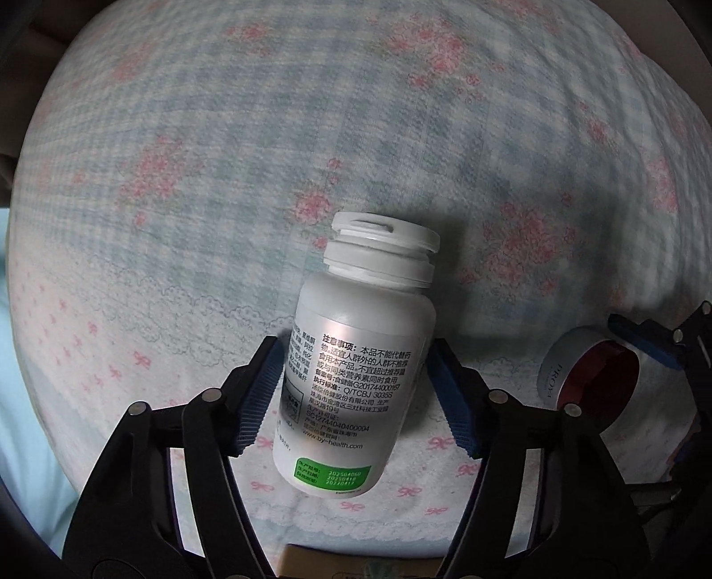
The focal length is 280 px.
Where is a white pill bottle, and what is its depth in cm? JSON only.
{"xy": [356, 379], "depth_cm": 7.4}
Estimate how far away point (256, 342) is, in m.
0.117
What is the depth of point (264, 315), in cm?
11.5
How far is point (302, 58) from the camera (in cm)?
9.8
